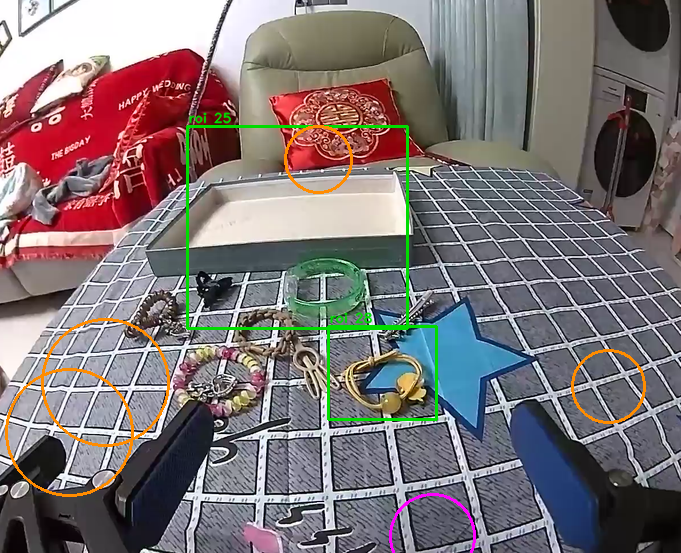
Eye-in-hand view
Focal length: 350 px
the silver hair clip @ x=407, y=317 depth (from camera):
273 mm
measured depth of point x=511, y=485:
154 mm
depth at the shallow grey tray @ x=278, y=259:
347 mm
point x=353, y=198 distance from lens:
498 mm
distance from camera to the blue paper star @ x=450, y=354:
246 mm
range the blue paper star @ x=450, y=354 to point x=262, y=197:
387 mm
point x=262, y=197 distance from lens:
525 mm
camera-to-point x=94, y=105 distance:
1308 mm
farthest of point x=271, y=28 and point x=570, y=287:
point x=271, y=28
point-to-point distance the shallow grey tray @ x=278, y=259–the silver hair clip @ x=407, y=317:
144 mm
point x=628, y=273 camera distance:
312 mm
